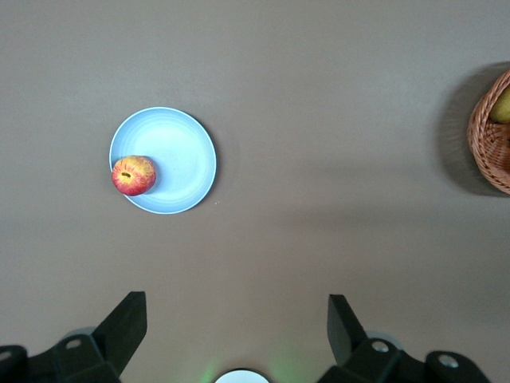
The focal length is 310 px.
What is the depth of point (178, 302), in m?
0.662
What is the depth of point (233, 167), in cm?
60.0
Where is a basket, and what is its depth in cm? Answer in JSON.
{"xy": [488, 136], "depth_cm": 57.3}
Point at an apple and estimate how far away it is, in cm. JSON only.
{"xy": [133, 173], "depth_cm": 53.9}
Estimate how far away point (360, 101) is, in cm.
57.6
